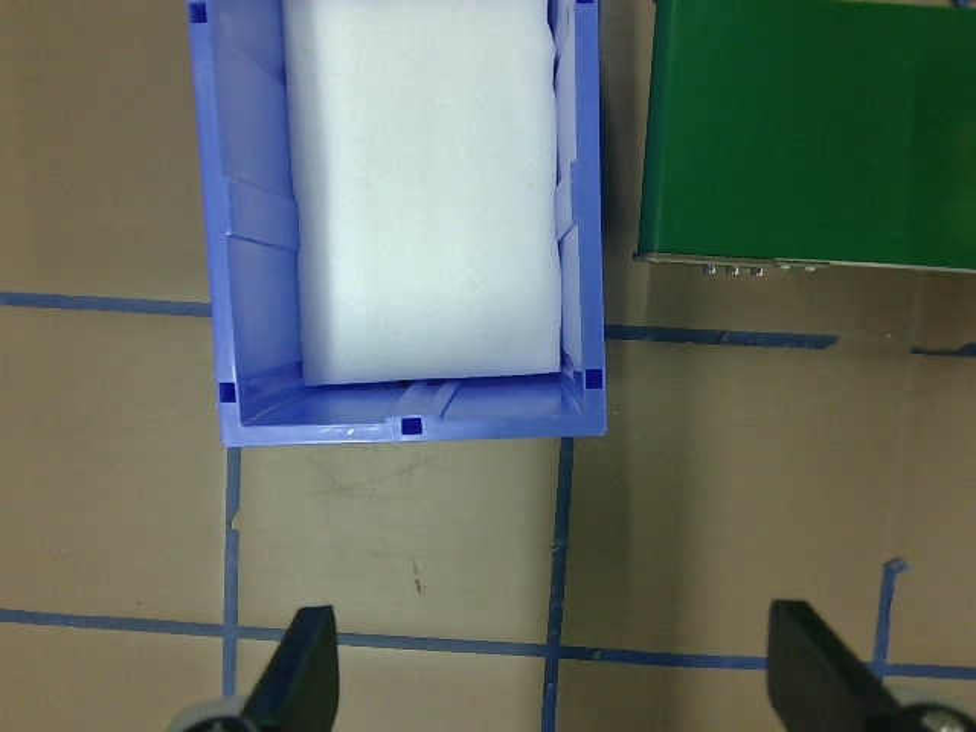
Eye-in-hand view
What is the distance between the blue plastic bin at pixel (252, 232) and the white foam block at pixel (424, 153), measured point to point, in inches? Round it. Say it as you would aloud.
five inches
